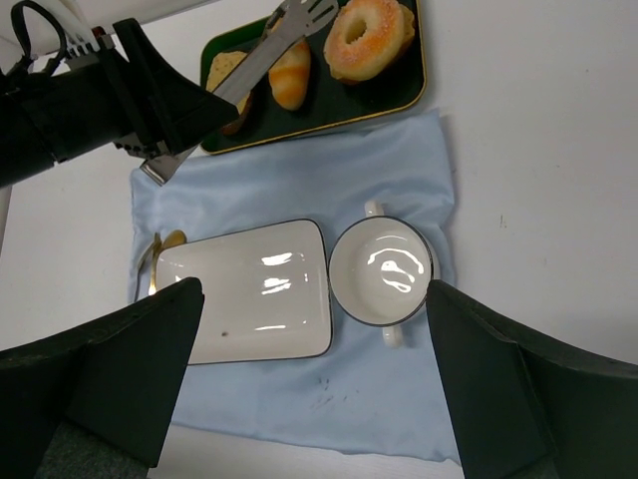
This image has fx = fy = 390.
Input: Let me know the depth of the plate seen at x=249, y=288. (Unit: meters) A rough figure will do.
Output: I'd estimate 0.48 m.
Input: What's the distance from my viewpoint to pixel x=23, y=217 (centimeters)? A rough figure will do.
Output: Close to 72 cm.
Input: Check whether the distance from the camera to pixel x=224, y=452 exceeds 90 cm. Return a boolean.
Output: False
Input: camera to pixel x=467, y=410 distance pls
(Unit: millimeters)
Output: Approximately 106 mm.
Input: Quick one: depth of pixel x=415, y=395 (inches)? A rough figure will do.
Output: About 15 in from the camera.
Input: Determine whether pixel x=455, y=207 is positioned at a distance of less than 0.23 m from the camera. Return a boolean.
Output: False
